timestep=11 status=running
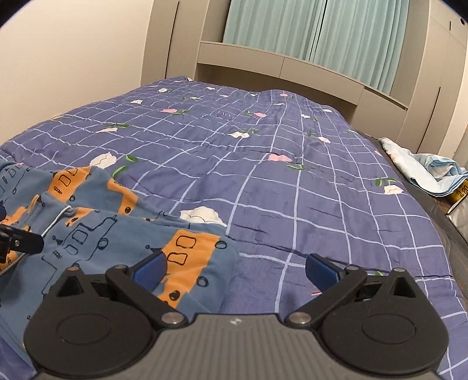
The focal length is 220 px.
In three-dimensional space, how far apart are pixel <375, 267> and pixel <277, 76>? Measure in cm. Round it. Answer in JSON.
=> {"value_cm": 159}
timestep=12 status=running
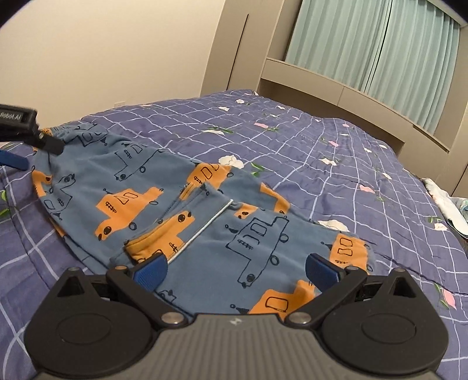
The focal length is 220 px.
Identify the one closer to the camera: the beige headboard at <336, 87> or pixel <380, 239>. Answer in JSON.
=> {"value": "pixel <380, 239>"}
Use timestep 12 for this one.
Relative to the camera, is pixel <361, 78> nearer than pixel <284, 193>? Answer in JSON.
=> {"value": false}
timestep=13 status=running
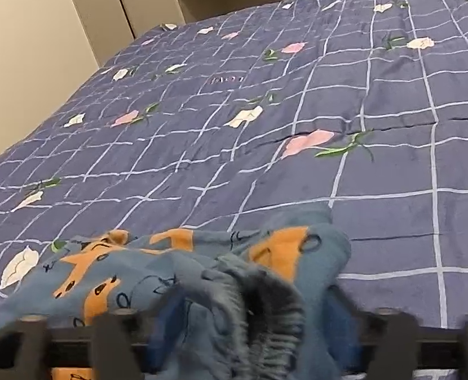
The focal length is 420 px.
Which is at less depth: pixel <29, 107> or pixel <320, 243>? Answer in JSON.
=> {"value": "pixel <320, 243>"}
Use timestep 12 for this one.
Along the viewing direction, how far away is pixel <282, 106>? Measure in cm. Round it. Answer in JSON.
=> {"value_cm": 109}
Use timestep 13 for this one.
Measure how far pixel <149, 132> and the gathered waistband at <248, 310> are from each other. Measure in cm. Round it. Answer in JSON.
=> {"value_cm": 41}
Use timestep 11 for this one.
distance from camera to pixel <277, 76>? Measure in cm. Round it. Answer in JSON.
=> {"value_cm": 141}
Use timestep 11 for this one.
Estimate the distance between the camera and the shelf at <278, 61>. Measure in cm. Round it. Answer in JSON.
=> {"value_cm": 134}
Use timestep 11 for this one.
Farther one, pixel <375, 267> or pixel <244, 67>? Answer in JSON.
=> {"value": "pixel <244, 67>"}
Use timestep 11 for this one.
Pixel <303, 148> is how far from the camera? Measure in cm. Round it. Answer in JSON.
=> {"value_cm": 43}
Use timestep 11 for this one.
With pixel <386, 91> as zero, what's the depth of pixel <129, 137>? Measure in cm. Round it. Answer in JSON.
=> {"value_cm": -118}
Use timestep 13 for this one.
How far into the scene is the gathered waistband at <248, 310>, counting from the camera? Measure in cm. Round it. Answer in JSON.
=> {"value_cm": 13}
